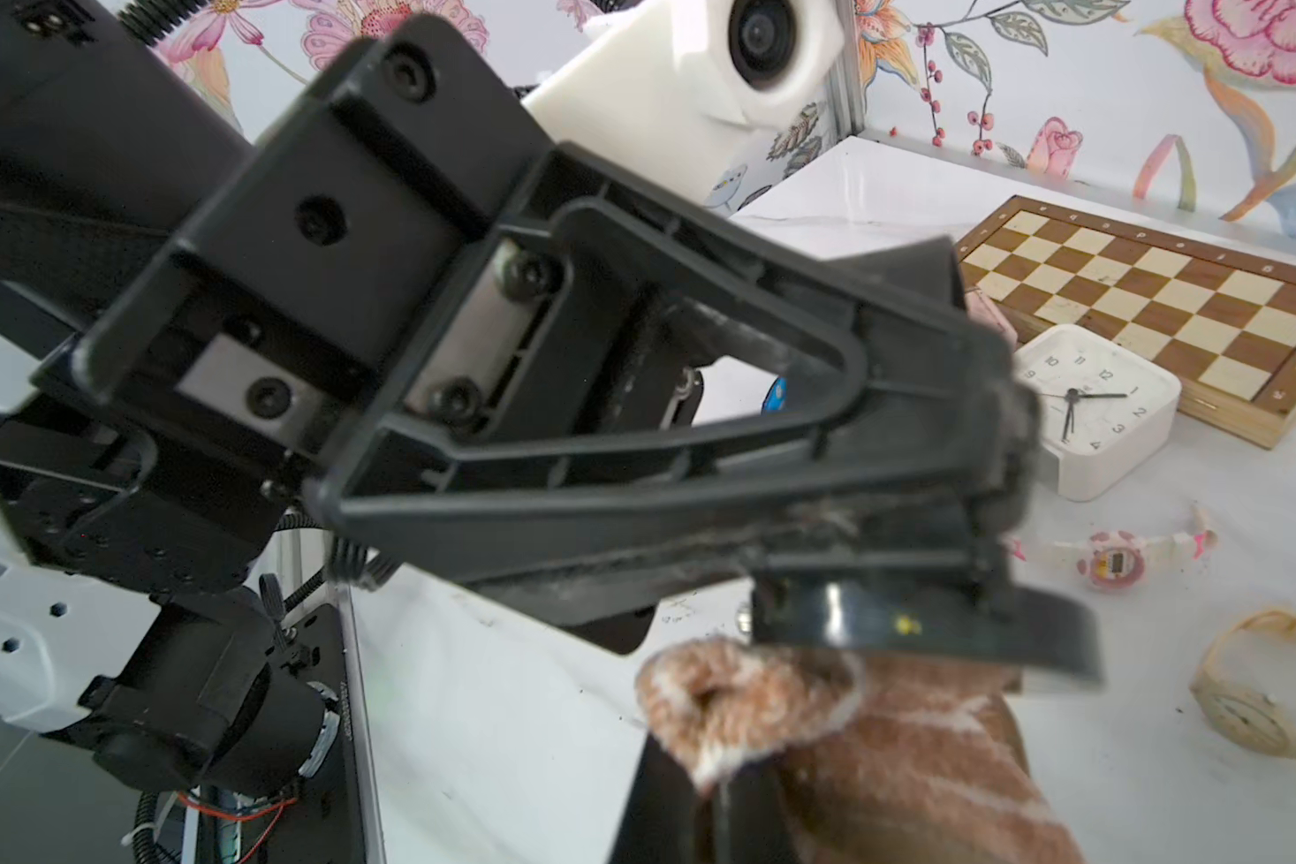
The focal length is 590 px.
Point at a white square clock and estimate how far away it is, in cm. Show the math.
Location: (1095, 405)
Endpoints: (1087, 330), (1126, 476)
Span in the image = √((1126 − 1087)² + (476 − 330)²) = 151 px
Real span ≈ 9.2 cm
Distance from the camera = focal length × real span ÷ span in the image = 590 × 9.2 ÷ 151 = 35.9 cm
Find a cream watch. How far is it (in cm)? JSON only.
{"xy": [1289, 678], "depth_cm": 27.3}
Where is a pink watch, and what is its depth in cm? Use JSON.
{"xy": [1108, 555], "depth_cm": 31.3}
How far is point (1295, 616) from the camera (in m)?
0.280
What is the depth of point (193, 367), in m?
0.077
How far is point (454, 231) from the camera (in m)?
0.093
